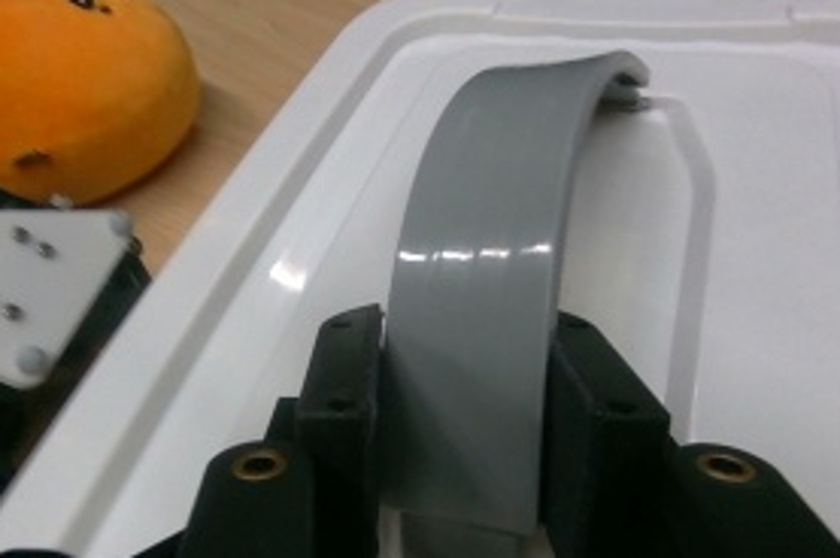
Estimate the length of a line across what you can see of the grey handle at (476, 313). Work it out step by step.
True span: about 2.4 cm
Opposite edges: (389, 294), (552, 331)
Span in the image = sqrt((552 - 389)^2 + (331 - 294)^2) = 167 px
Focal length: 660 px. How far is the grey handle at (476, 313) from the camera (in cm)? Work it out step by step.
Distance = focal length * true span / span in the image = 660 * 2.4 / 167 = 9.5 cm
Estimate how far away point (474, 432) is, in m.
0.093
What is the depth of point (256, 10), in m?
0.483
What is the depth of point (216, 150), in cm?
38.6
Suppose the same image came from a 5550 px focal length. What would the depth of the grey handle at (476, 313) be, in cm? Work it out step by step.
Distance = focal length * true span / span in the image = 5550 * 2.4 / 167 = 79.8 cm
